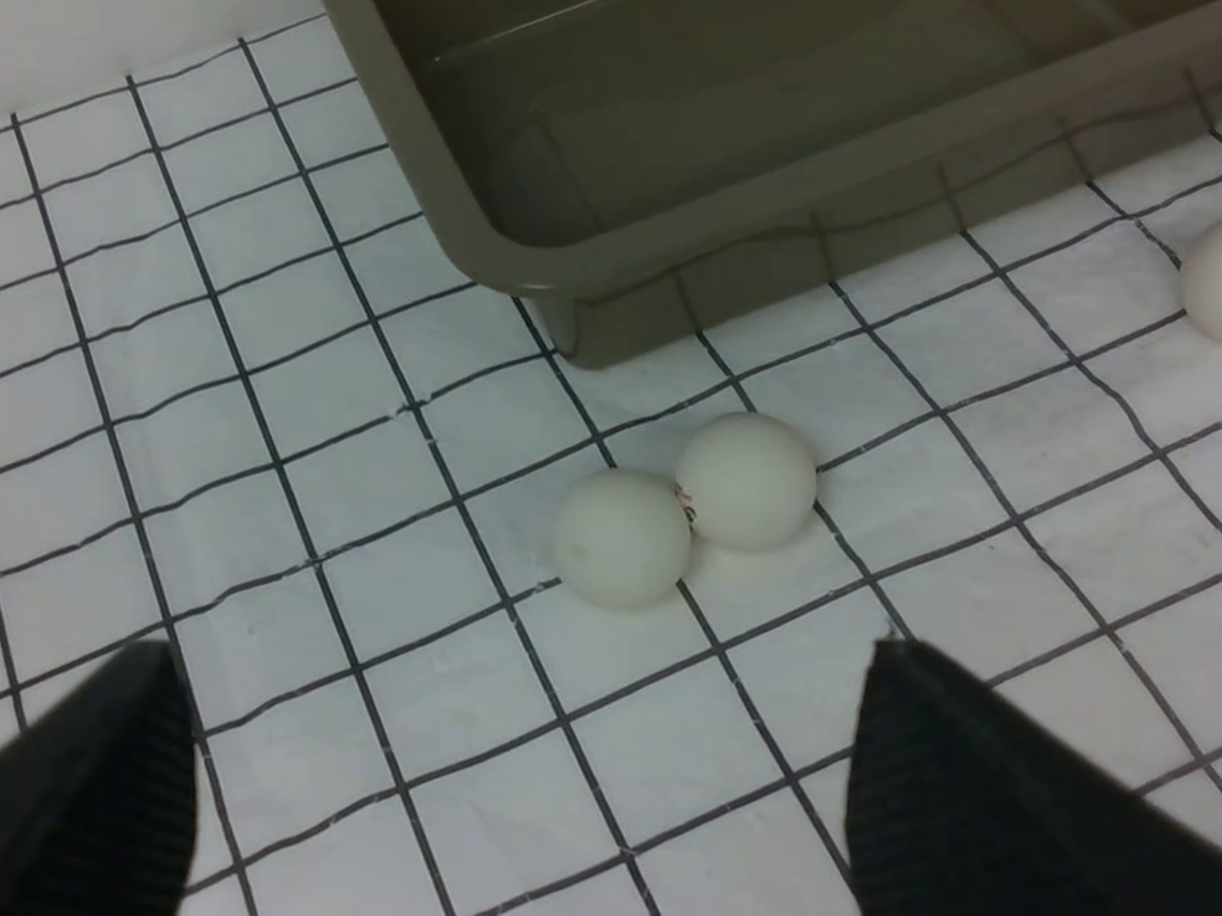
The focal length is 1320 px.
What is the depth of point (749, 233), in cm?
35.1
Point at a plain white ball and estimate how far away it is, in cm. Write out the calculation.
Location: (744, 465)
Edges: (677, 482), (815, 482)
Size in pixels = 815 - 677 = 138 px
Real size ≈ 3.8 cm
Depth = focal length × real size / size in pixels = 1320 × 3.8 / 138 = 36.3 cm
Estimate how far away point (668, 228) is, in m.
0.345
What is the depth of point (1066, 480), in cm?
39.0
